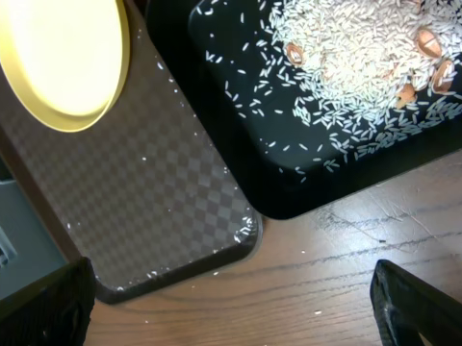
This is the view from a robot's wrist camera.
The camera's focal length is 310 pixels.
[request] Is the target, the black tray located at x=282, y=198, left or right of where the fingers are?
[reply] right
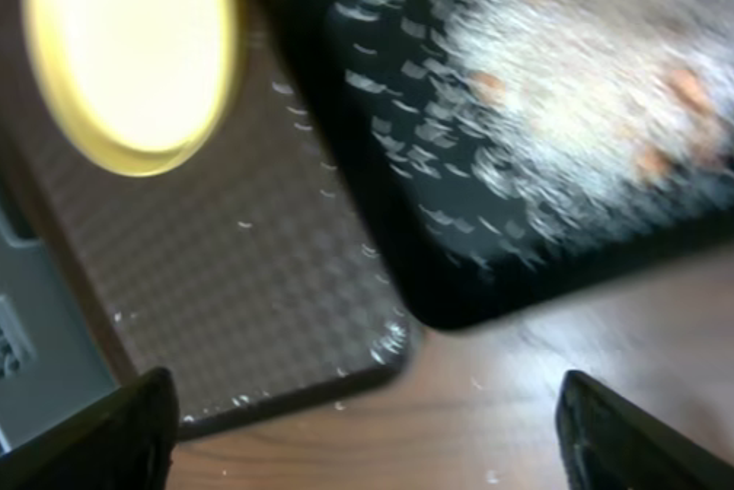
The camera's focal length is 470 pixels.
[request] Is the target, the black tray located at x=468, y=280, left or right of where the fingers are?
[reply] right
